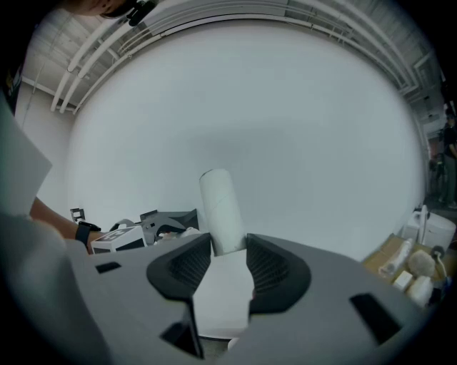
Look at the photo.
Prompt: I'm curious how wide the bare cardboard tube at pixel 220,207 is.
Response: 0.038 meters.

Prompt: Can u tell how long the bare cardboard tube at pixel 220,207 is
Response: 0.094 meters.

Prompt: At what distance from the camera does the bare cardboard tube at pixel 220,207 appear?
Response: 0.113 meters.

